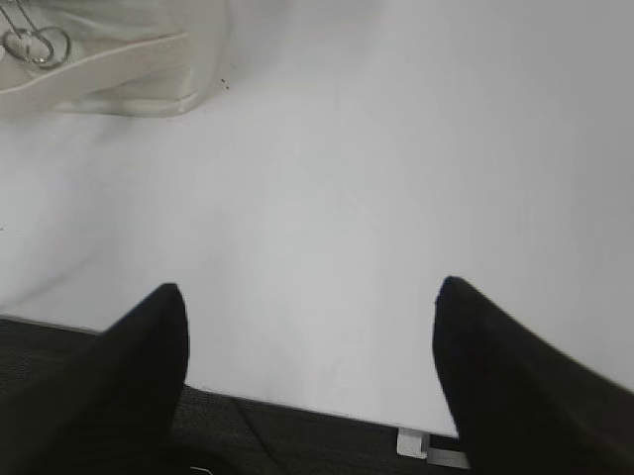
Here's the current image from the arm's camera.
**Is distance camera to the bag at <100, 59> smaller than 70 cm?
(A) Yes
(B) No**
(A) Yes

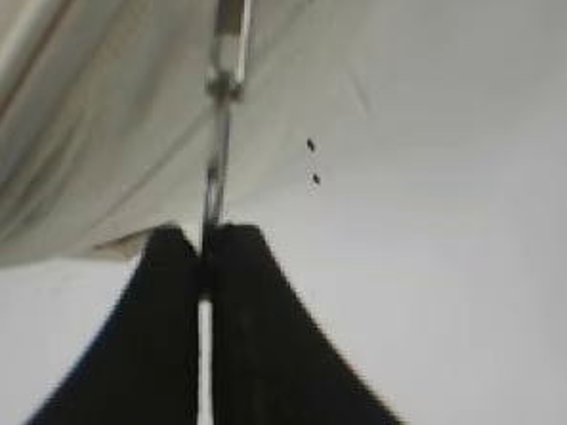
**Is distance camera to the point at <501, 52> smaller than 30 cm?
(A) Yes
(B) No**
(A) Yes

